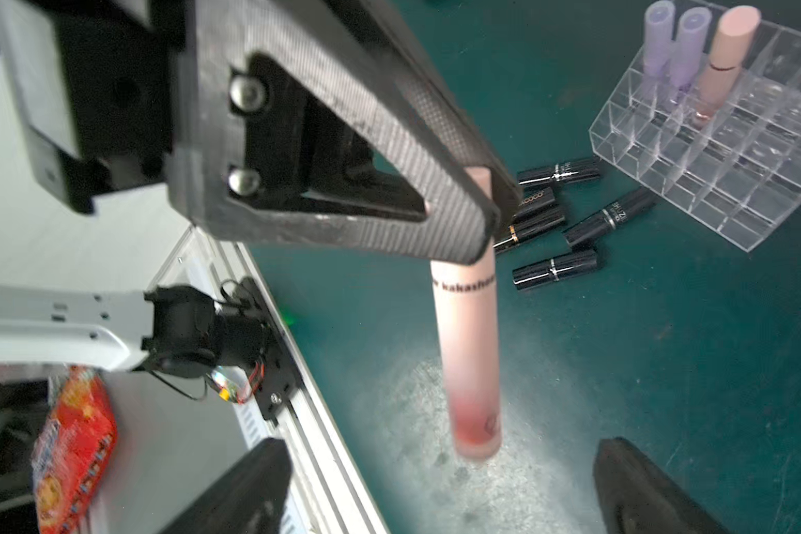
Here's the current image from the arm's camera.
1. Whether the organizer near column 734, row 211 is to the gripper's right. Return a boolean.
true
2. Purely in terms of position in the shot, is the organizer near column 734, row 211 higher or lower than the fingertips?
higher
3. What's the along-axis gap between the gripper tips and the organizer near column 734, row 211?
197 millimeters
